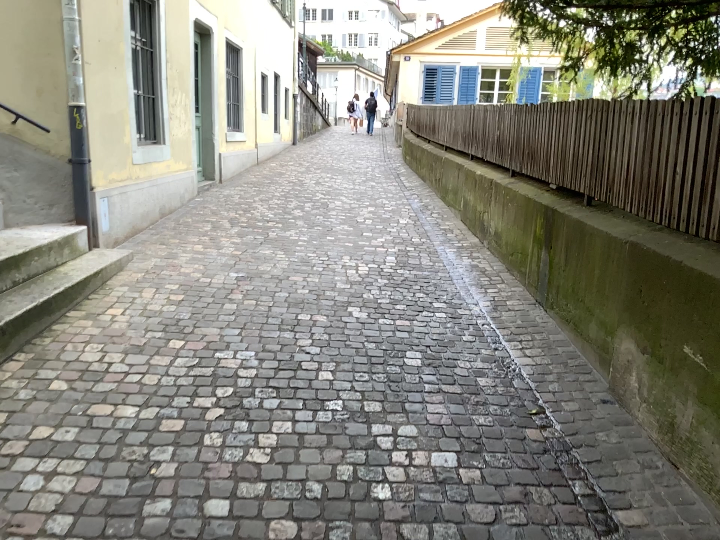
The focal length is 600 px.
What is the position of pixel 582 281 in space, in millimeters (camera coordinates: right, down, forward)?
(1327, 64, 3471)

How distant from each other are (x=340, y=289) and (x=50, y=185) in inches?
91.8

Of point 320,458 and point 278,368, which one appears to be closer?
point 320,458

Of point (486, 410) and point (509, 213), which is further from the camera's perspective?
point (509, 213)

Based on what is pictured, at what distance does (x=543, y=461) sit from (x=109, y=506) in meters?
1.65

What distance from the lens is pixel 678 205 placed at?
2705 mm

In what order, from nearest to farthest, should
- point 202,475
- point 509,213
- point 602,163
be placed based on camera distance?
point 202,475
point 602,163
point 509,213

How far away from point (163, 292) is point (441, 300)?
1.94 meters

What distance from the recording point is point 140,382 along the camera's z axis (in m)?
2.85

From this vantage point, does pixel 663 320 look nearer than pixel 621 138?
Yes

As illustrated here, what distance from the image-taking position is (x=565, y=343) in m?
3.57

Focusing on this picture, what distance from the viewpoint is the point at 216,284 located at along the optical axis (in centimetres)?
429

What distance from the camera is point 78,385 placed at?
9.12ft

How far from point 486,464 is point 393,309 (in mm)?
1751

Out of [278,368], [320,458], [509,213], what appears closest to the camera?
[320,458]

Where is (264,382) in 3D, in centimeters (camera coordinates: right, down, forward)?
(-44, 55, 294)

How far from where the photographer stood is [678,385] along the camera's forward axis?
7.79 ft

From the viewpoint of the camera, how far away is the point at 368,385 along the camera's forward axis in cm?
298

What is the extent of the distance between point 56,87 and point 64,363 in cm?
254

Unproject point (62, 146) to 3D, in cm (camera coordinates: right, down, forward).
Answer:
(-227, -96, 464)

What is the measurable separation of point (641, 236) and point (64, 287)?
10.6ft

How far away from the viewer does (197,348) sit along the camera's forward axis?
325 centimetres

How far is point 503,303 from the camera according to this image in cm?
430
